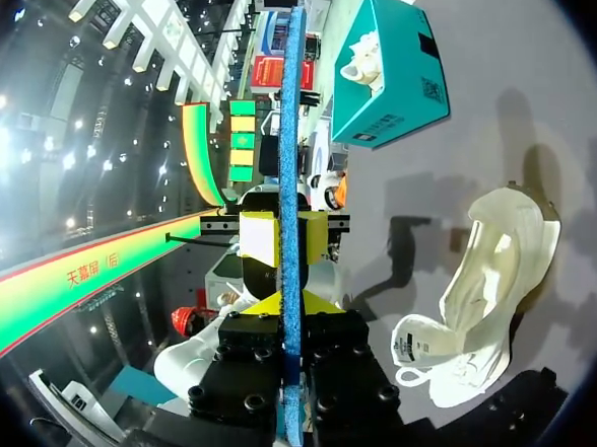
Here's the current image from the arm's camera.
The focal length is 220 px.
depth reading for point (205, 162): 7.1 metres
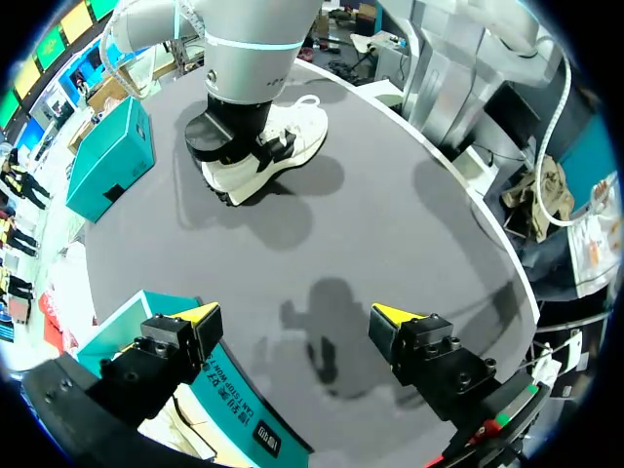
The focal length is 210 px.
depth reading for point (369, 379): 0.3 metres
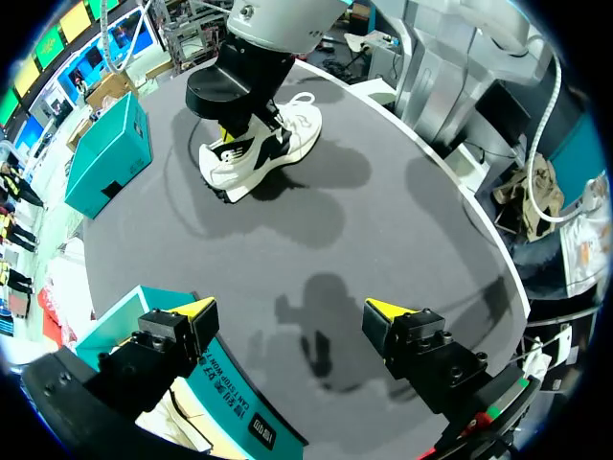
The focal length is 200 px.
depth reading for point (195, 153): 0.4 metres
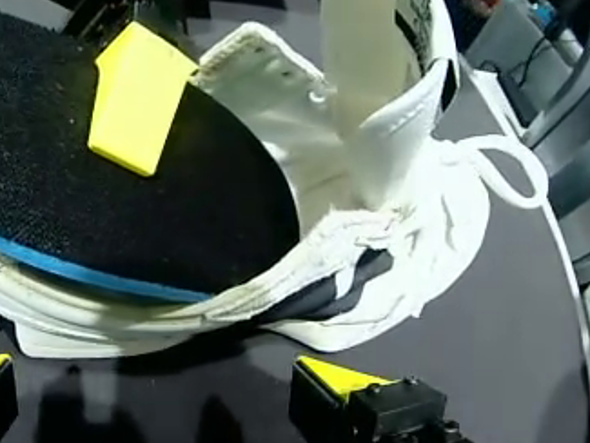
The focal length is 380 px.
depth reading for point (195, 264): 0.1 metres
